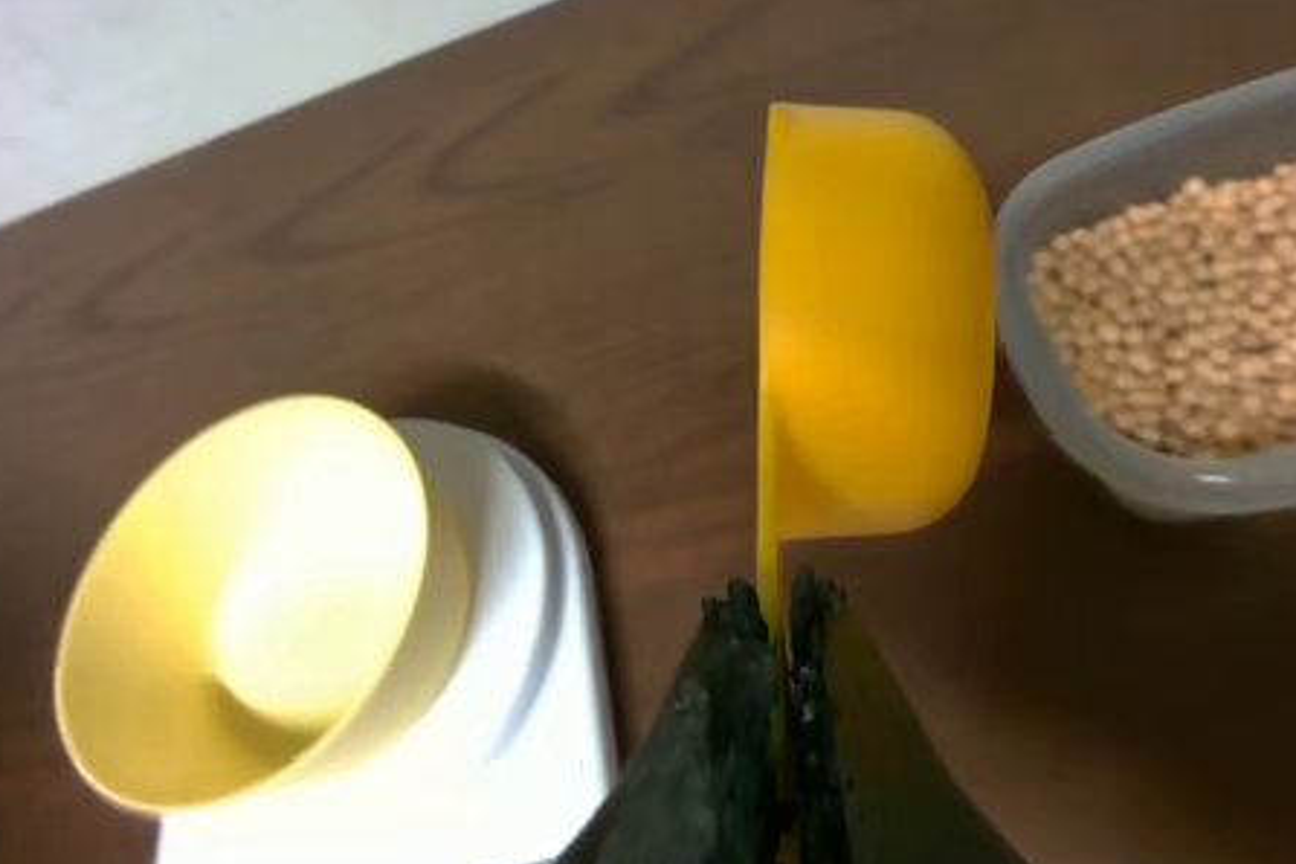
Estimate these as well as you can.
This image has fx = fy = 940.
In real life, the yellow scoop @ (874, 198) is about 4.9 centimetres long.
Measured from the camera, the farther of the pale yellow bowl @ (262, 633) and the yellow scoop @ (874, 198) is the pale yellow bowl.
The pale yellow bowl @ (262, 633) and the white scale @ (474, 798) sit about 9.0 centimetres from each other.
